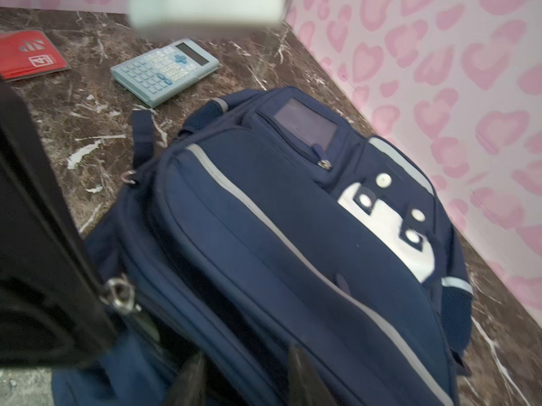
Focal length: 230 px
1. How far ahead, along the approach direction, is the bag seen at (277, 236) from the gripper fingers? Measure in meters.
about 0.068 meters
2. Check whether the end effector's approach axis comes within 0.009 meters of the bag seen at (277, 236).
nope
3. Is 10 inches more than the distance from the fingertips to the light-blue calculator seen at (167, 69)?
nope
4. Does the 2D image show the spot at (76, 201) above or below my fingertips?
above
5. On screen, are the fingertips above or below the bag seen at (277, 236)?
below
